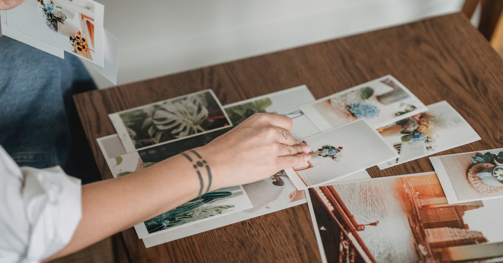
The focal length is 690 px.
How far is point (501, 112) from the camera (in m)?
0.923
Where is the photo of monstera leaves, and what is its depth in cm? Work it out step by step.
Pixel: (174, 119)
Edges: (125, 128), (222, 110)
Size in pixels = √((222 − 125)² + (128 − 110)²) = 99 px
Actual size ≈ 13.2 cm
Depth = focal length × actual size / size in pixels = 690 × 13.2 / 99 = 92.0 cm
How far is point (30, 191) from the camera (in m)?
0.701
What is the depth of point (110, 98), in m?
0.964
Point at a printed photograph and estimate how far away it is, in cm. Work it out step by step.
Pixel: (365, 104)
Edges: (304, 112), (420, 100)
Size in pixels = √((420 − 304)² + (112 − 100)²) = 117 px
Actual size ≈ 15.8 cm
Depth = focal length × actual size / size in pixels = 690 × 15.8 / 117 = 93.2 cm
